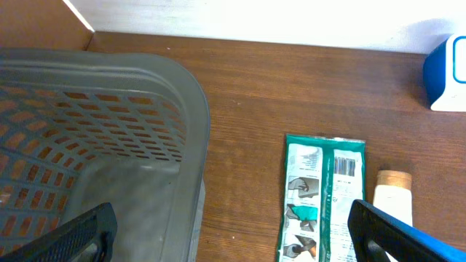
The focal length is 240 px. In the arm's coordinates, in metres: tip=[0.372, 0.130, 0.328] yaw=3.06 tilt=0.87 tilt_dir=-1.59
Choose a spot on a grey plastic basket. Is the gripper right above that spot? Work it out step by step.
Grey plastic basket: at (104, 113)
Where the gripper would land: (246, 229)
Gap right in the picture ≈ -0.156 m
Gap up in the picture ≈ 0.117 m
Picture right, in the arm's axes = (cos(yaw), sin(yaw)) = (cos(3.06), sin(3.06)) = (-0.997, 0.082)
Picture up, in the arm's axes = (-sin(yaw), cos(yaw)) = (-0.082, -0.997)
Move = gap right × picture right + gap up × picture up = -0.156 × (-0.997, 0.082) + 0.117 × (-0.082, -0.997) = (0.146, -0.129) m
Target = tip + move = (0.372, 0.130) + (0.146, -0.129) = (0.518, 0.001) m
Distance to move = √(0.146² + (-0.129)²) = 0.195 m
Lined up (within 0.02 m)? 0.195 ≥ 0.02, so no
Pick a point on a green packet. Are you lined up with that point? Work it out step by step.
Green packet: at (324, 162)
Where the gripper would land: (246, 229)
Gap right in the picture ≈ 0.141 m
Gap up in the picture ≈ 0.113 m
Picture right, in the arm's axes = (cos(yaw), sin(yaw)) = (cos(3.06), sin(3.06)) = (-0.997, 0.082)
Picture up, in the arm's axes = (-sin(yaw), cos(yaw)) = (-0.082, -0.997)
Move = gap right × picture right + gap up × picture up = 0.141 × (-0.997, 0.082) + 0.113 × (-0.082, -0.997) = (-0.150, -0.101) m
Target = tip + move = (0.372, 0.130) + (-0.150, -0.101) = (0.222, 0.029) m
Distance to move = √((-0.150)² + (-0.101)²) = 0.181 m
Lined up (within 0.02 m)? 0.181 ≥ 0.02, so no
